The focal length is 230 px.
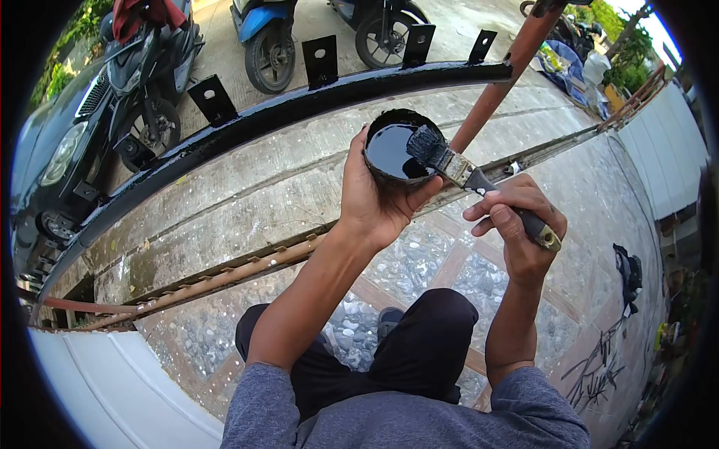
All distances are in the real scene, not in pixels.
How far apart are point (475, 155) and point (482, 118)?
2.442 feet

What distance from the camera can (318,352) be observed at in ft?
1.303

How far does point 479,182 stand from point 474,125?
32.7cm

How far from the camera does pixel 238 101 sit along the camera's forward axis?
47.43 inches

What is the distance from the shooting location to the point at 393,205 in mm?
258

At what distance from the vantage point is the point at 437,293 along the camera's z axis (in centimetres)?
36.3

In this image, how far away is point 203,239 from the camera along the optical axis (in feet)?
2.827

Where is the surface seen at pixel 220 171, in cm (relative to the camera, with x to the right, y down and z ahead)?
(-73.5, -23.0, 100.7)

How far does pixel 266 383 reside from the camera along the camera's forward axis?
20.1 centimetres

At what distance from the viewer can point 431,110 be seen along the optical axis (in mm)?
1179

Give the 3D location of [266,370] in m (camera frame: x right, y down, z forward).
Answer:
(-0.120, 0.191, 0.220)

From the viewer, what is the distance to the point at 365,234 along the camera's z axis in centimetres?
22.4

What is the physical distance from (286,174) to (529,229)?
3.275ft

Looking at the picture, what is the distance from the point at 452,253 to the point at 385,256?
256 millimetres

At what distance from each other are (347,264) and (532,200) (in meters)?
0.183

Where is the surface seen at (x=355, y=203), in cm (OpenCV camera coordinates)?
(-0.8, -1.2, 21.5)

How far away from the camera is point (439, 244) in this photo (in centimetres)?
84.2
